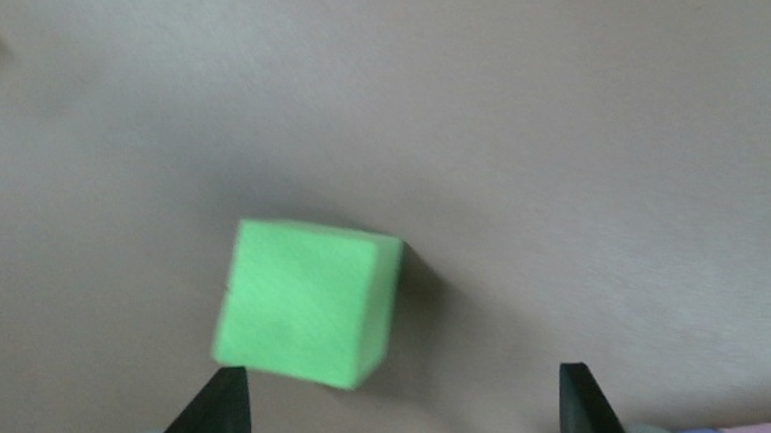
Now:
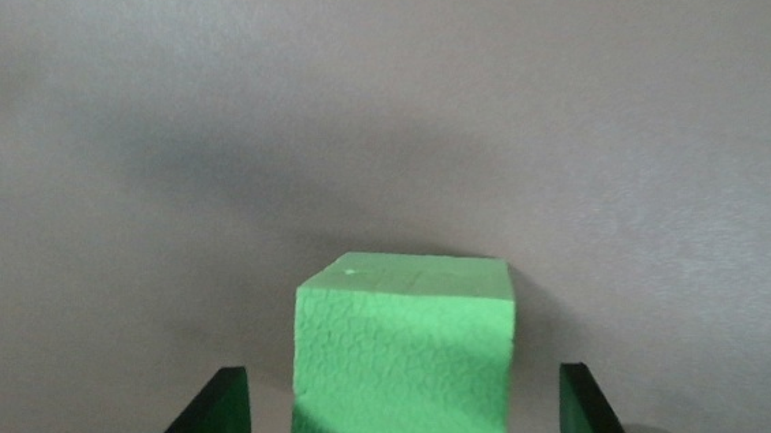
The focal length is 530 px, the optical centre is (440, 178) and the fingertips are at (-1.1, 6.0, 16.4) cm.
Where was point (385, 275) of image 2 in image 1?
[307, 229]
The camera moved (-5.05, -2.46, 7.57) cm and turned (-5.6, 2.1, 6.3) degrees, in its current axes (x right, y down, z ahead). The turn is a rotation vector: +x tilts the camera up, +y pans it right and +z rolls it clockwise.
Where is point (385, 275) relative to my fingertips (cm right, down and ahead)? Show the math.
Match in image 1: (307, 229)
Lens distortion: small
Corrected for the turn = (307, 229) rotated by (5.6, -2.1, -6.3) degrees = (291, 193)
Parallax in x = 291 − 385 = -94 px
Pixels from centre = 291 − 440 = -149 px
Depth = (focal length × move right − pixels from centre × move ahead) / parallax = (530 × (-5.05) − (-149) × 7.57) / (-94) = (-2676.5 − (-1127.93)) / (-94) = -1548.57 / (-94) = 16.5 cm
Right of the camera = (x − centre x) × depth / focal length = (385 − 440) × 16.5 / 530 = -1.7 cm
Down from the camera = (y − centre y) × depth / focal length = (275 − 178) × 16.5 / 530 = 3.0 cm
From the fingertips = (right, down, depth) − fingertips = (-1.7, 3.0, 16.5) − (-1.1, 6.0, 16.4) = (-0.6, -3.0, 0.1) cm
If I closed now, would that point be between the fingertips? no
